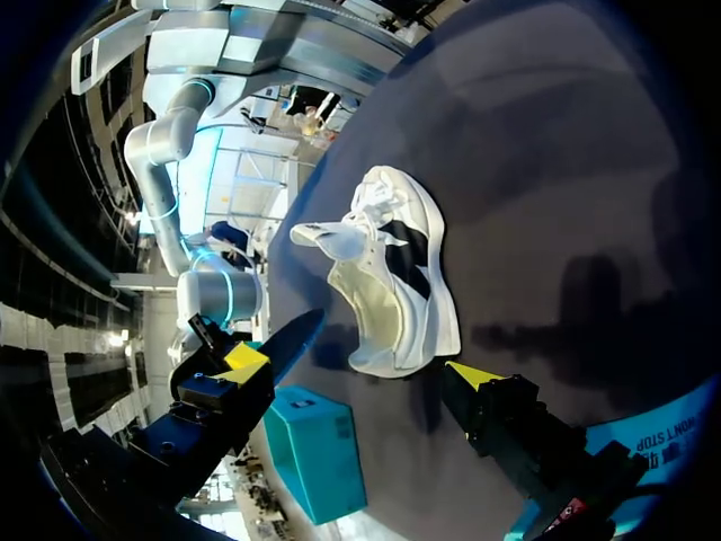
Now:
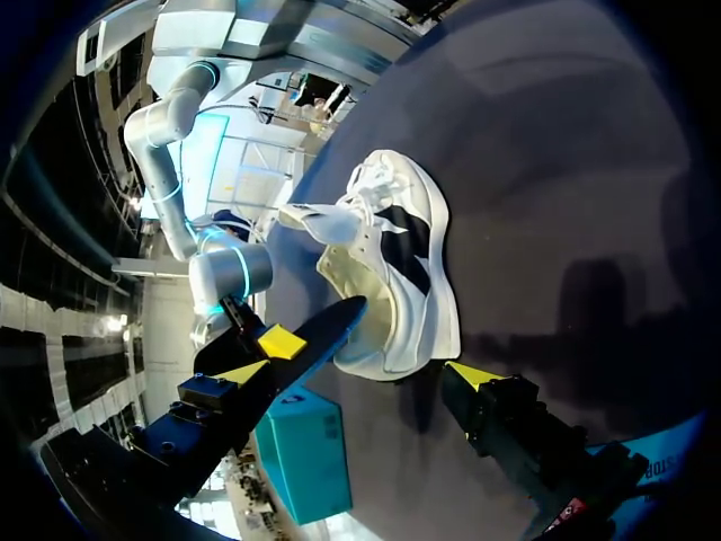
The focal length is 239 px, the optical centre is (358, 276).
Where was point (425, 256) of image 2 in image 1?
[424, 265]
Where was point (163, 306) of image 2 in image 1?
[164, 319]
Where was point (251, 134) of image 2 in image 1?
[245, 145]
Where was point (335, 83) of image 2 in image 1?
[326, 92]
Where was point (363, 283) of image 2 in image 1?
[370, 292]
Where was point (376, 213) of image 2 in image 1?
[379, 228]
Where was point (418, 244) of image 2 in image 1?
[418, 254]
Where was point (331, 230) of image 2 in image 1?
[342, 247]
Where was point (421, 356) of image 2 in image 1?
[426, 354]
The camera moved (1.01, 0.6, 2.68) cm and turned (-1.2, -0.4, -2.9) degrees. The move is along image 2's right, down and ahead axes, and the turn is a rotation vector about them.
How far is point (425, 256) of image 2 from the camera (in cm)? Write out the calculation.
In image 1: (424, 265)
Lens distortion: small
Without the rotation = (424, 265) rotated by (1.2, 0.4, 2.9) degrees = (426, 263)
Parallax in y = 263 - 256 = 7 px, too small to triangulate
Estimated depth ≈ 23.3 cm
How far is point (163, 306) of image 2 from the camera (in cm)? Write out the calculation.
In image 1: (164, 319)
Lens distortion: too large to triangulate
Estimated depth ≈ 566.0 cm
